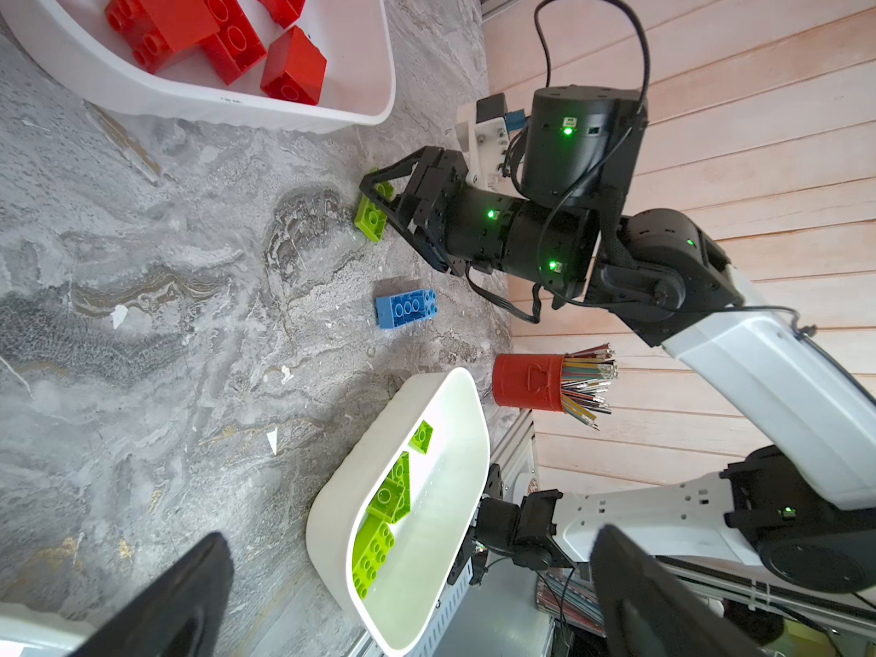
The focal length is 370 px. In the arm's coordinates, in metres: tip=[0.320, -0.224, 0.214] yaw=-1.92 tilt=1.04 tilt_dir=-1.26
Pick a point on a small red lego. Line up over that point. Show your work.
Small red lego: pixel (232, 49)
Going straight down, the gripper lands at: (122, 456)
Error right in the image ≈ 0.036 m
Error up in the image ≈ 0.244 m
Image right, in the arm's axes = (cos(yaw), sin(yaw)) = (cos(-1.92), sin(-1.92)) = (-0.342, -0.940)
Image up, in the arm's axes = (-sin(yaw), cos(yaw)) = (0.940, -0.342)
Move = error right · image right + error up · image up = 0.036 · (-0.342, -0.940) + 0.244 · (0.940, -0.342) = (0.217, -0.117) m
Target = tip + move = (0.320, -0.224) + (0.217, -0.117) = (0.537, -0.341) m
Length of the move = √(0.217² + (-0.117)²) = 0.247 m
Lined up to begin with (within 0.02 m)? 0.247 ≥ 0.02, so no
